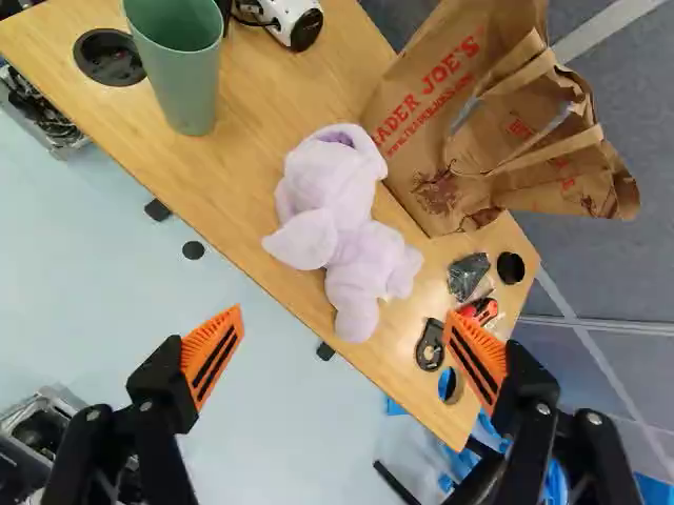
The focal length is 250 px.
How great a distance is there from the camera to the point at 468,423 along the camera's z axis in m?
0.527

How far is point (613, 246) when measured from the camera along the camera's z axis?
0.611 m

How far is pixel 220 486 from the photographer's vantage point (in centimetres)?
86.6

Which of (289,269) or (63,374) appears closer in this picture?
(289,269)

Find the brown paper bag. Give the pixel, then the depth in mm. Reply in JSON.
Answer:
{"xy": [438, 112], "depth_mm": 393}

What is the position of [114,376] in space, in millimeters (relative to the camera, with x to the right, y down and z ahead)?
(-727, 357, 772)

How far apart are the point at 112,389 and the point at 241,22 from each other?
3.385 feet

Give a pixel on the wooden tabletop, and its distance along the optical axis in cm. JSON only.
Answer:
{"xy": [258, 96], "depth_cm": 40.2}

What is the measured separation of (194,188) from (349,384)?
1022mm

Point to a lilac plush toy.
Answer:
(352, 226)

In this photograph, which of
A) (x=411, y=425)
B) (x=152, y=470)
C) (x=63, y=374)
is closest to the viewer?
(x=152, y=470)

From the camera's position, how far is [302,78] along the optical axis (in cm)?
44.2

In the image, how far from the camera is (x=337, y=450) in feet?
3.484

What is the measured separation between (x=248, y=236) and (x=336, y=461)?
3.654ft

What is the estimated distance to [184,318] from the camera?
87.2 centimetres

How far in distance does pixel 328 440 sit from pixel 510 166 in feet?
3.809

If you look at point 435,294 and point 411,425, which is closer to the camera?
point 435,294

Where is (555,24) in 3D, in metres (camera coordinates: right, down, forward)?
(0.346, -0.394, 0.398)

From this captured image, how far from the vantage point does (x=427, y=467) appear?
4.109 ft

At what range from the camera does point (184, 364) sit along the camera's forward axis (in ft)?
0.286
